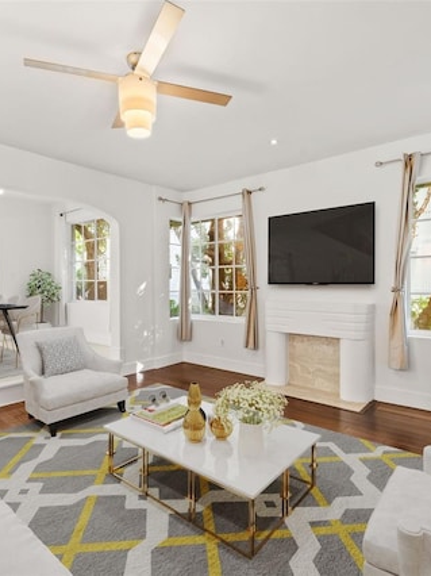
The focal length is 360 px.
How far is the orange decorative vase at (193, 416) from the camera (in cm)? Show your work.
Opposite edges: (197, 383), (191, 442)
Real span: about 35.4 cm
Span in pixels = sqrt((197 - 191)^2 + (442 - 383)^2) = 59 px
Distance from the camera = focal length * real span / span in pixels = 360 * 35.4 / 59 = 216.0 cm
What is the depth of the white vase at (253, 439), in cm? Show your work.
Opposite edges: (251, 423), (251, 455)
Real span: about 17.6 cm
Span in pixels = 455 - 423 = 32 px
Distance from the camera = focal length * real span / span in pixels = 360 * 17.6 / 32 = 198.0 cm
